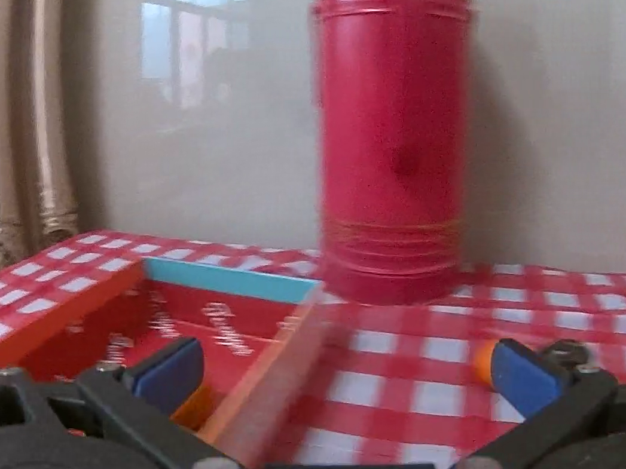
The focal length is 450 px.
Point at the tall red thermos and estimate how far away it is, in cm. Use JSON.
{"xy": [391, 119], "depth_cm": 35.9}
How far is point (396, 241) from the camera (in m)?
0.40
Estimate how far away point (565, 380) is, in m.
0.09
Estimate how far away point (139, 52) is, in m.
0.59
